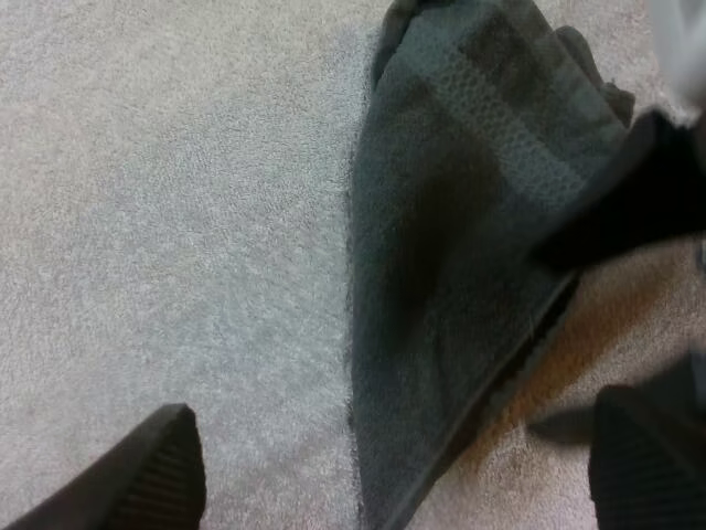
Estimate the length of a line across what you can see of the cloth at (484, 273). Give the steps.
True size ≈ 12.0 cm
Edges: (352, 238), (568, 296)
Size in pixels = √((568 − 352)² + (296 − 238)²) = 224 px
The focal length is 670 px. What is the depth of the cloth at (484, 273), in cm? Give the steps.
Depth = focal length × true size ÷ size in pixels = 670 × 12.0 ÷ 224 = 35.9 cm
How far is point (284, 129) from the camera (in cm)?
38.9
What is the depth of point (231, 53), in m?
0.40
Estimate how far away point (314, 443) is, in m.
0.33
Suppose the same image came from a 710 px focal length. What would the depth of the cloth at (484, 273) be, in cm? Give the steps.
Depth = focal length × true size ÷ size in pixels = 710 × 12.0 ÷ 224 = 38.0 cm
